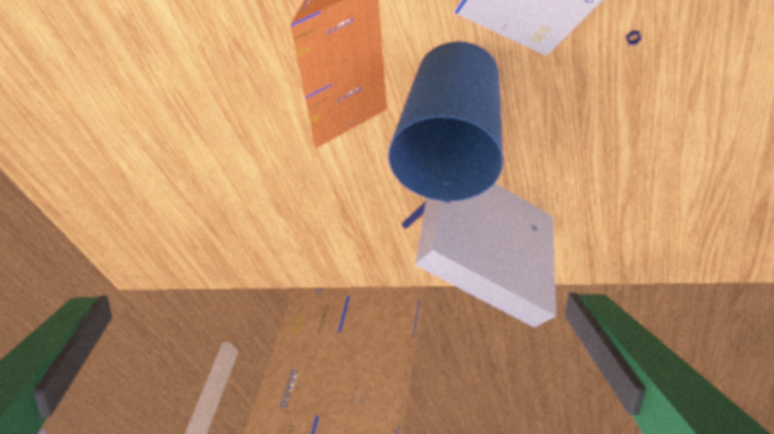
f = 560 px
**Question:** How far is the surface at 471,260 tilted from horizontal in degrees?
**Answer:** 89 degrees

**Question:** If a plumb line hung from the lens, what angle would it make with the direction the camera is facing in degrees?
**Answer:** 49 degrees

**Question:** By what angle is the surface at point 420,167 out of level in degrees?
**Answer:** 86 degrees

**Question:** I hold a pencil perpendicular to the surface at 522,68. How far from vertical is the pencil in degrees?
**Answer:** 0 degrees

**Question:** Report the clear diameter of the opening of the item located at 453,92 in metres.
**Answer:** 0.083 meters

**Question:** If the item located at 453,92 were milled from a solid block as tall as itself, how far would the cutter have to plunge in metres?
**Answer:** 0.108 meters

